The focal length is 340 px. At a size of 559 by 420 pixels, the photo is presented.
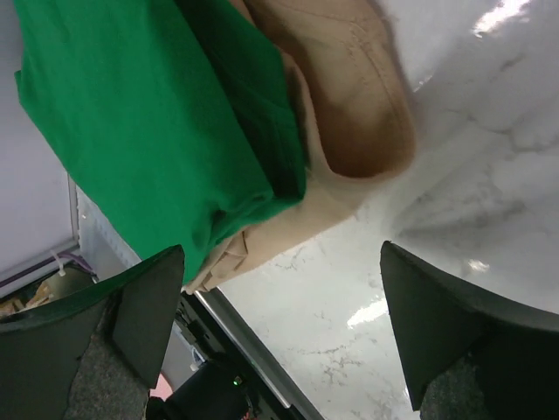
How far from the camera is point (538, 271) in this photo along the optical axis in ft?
0.401

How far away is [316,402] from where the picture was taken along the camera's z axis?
0.277 m

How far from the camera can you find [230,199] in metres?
0.115

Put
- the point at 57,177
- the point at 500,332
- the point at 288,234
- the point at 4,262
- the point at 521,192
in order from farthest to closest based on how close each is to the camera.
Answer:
the point at 4,262 > the point at 57,177 > the point at 288,234 > the point at 521,192 > the point at 500,332

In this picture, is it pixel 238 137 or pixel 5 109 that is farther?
pixel 5 109

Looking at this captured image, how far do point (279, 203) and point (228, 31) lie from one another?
0.066 m

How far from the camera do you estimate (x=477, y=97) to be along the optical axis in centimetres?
11.1

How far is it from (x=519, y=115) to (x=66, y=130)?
28.1 cm

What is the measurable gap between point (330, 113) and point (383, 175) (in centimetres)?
3.6

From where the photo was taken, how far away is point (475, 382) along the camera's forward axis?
76 millimetres

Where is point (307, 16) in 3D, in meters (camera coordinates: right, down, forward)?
(0.009, -0.072, 0.125)

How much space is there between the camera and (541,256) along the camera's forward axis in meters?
0.119

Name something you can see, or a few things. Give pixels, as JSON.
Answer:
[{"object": "dark green t-shirt", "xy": [149, 122]}]

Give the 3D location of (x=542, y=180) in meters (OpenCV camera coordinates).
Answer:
(0.083, -0.010, 0.109)

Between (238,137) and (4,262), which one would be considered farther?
(4,262)

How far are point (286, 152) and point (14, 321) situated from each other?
0.091 meters

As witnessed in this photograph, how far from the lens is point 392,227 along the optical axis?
154mm

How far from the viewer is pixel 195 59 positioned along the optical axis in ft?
0.397
